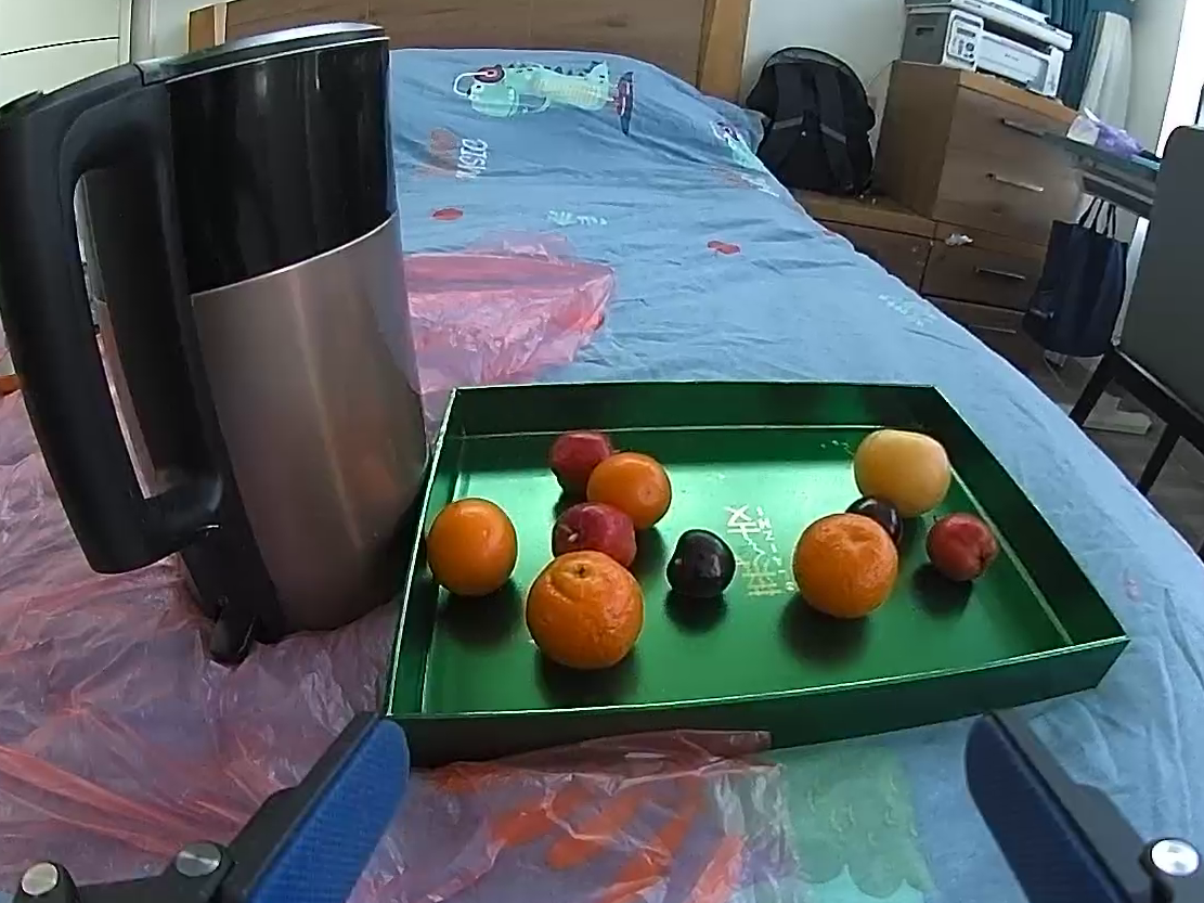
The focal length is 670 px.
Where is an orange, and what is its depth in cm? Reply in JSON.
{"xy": [582, 608], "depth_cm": 23.7}
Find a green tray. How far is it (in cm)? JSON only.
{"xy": [756, 456], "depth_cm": 38.0}
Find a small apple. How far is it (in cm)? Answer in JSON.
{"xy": [961, 544], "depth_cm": 29.8}
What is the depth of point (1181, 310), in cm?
81.3
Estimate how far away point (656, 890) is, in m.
0.18
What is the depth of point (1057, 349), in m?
1.47
